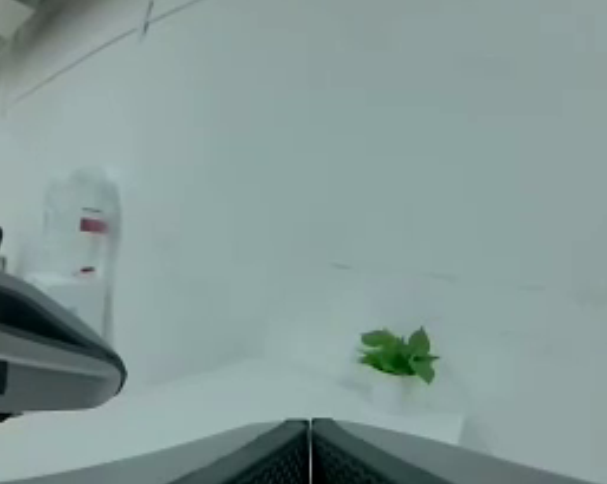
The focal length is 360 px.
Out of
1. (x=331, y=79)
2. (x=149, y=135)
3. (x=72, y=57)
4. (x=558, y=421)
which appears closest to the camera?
(x=558, y=421)

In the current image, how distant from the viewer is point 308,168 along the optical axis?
1.02m

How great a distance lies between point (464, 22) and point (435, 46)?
0.10 metres

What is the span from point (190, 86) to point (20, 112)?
2170 millimetres

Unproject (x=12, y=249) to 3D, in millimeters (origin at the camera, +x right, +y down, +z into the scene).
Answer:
(-2109, 50, 2215)

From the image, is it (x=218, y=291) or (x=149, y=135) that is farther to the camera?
(x=149, y=135)

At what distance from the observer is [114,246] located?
4.917 feet

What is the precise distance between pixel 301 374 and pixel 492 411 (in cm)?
49.6

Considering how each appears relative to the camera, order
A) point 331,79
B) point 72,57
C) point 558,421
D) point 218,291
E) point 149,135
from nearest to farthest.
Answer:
point 558,421
point 331,79
point 218,291
point 149,135
point 72,57

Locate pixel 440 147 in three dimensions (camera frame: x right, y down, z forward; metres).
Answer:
(0.339, -0.236, 0.833)

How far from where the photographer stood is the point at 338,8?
1007mm

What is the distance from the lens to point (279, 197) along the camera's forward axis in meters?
1.06

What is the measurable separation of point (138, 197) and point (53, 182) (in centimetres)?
40.9

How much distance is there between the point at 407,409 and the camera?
746mm

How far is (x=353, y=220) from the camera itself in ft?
3.08

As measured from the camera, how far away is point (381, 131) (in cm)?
91.4

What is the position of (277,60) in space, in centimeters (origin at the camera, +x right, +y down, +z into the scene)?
(-9.1, -60.3, 111.0)

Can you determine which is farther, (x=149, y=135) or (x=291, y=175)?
(x=149, y=135)

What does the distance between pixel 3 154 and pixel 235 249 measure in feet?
9.14

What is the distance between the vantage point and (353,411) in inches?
29.25

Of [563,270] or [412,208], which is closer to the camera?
[563,270]

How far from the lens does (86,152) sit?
1.70 meters

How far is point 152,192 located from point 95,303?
1.862ft
